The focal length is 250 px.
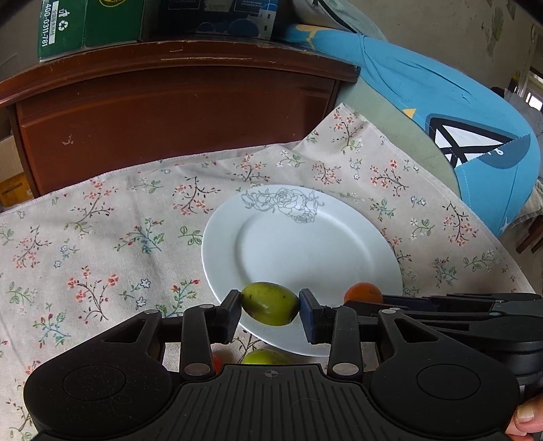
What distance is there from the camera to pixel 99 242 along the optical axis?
20.5cm

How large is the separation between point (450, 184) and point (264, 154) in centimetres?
25.8

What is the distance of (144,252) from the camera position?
0.21 meters

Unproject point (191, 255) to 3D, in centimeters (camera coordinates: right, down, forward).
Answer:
(-7.3, 2.0, 22.4)

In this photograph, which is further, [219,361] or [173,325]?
[219,361]

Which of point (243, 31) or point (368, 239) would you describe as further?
point (243, 31)

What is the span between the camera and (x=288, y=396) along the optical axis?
5.1 cm

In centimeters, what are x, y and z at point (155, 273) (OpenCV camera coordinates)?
(-10.1, 3.4, 20.2)

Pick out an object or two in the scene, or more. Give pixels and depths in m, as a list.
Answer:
- brown wooden cabinet (176, 112): 0.257 m
- orange (363, 293): 0.182 m
- floral tablecloth (101, 244): 0.204 m
- blue cushion (457, 112): 0.213 m
- green fruit (270, 302): 0.136 m

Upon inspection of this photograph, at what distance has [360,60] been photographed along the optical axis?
0.30 m

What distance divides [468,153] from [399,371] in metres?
0.28

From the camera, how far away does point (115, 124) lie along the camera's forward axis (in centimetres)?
22.3

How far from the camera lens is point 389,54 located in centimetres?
26.1

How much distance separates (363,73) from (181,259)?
36.1cm

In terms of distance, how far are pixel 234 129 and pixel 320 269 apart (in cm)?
21.5

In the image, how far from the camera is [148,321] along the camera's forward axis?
0.08 meters

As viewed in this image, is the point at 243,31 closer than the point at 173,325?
No

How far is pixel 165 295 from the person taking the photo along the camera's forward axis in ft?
0.63
